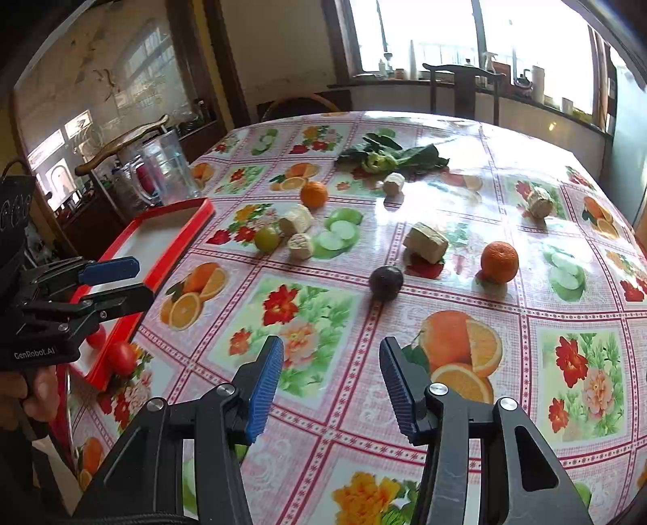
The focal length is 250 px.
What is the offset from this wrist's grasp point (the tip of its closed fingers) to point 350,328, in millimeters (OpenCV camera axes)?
(14, 1, 50)

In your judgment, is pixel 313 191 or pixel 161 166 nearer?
pixel 313 191

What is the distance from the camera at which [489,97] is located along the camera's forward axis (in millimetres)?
860

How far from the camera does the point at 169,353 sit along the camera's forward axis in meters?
0.18

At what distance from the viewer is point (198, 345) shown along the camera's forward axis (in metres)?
0.18

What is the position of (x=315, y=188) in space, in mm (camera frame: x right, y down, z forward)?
(-17, -106, 280)

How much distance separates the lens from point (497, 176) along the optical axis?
0.28m

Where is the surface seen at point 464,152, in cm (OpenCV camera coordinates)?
(21.7, -20.2, 32.3)

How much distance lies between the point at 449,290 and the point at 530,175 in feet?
0.90

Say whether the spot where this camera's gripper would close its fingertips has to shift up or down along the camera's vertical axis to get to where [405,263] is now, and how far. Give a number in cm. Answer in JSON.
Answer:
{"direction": "up", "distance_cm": 4.9}

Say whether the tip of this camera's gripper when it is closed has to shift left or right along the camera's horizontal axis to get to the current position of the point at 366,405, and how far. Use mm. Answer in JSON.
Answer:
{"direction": "right", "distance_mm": 21}

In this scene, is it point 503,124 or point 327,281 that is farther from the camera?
point 503,124

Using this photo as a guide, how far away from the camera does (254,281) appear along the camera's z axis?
22.9 cm

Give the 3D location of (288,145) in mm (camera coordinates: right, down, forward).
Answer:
(-81, -261, 436)

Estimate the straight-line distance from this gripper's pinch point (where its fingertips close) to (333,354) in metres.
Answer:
0.04

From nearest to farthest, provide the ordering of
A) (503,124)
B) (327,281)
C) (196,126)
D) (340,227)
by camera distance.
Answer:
(327,281)
(340,227)
(503,124)
(196,126)

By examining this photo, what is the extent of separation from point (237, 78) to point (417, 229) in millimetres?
1909

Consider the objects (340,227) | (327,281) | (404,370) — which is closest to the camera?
(404,370)

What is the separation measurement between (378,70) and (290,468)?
1828 millimetres

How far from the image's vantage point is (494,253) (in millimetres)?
169

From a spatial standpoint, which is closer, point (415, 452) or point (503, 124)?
point (415, 452)

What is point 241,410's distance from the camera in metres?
0.07

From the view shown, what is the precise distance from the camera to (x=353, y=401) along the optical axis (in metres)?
0.14

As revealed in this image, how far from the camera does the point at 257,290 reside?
22.0 centimetres

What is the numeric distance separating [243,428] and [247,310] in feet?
0.50

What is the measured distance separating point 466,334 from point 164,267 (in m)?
0.31

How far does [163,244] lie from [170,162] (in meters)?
0.15
